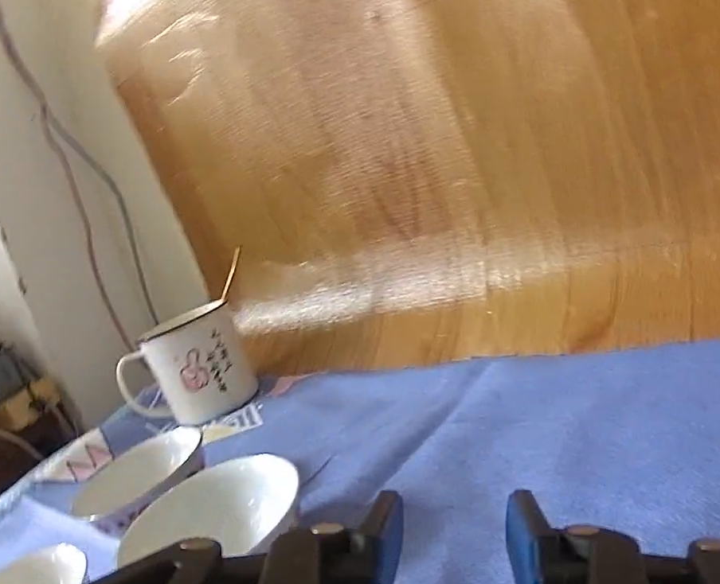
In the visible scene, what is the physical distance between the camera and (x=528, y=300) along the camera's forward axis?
16.50 inches

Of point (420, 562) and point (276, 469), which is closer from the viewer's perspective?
point (420, 562)

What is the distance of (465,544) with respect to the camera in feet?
0.690

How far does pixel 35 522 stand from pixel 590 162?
48.3 centimetres

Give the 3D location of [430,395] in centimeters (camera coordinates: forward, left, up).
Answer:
(37.0, -4.4, -6.5)

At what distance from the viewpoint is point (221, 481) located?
27.3cm

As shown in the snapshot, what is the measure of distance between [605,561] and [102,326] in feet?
2.380

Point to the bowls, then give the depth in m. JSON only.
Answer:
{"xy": [212, 515], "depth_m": 0.265}

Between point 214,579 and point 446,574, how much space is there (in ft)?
0.459

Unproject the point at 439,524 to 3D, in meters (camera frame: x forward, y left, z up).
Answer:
(0.228, -0.031, -0.095)

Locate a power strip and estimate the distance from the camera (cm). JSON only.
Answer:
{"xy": [24, 406], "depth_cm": 60.9}

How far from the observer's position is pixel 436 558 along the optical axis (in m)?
0.206

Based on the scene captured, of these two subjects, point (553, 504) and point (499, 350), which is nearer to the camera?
point (553, 504)

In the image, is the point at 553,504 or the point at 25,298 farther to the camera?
the point at 25,298

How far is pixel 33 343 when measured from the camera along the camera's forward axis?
25.79 inches

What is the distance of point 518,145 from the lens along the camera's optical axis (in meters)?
0.403

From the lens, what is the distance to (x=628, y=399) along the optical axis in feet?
0.895

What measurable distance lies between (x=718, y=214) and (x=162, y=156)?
531 millimetres

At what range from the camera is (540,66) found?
0.372m
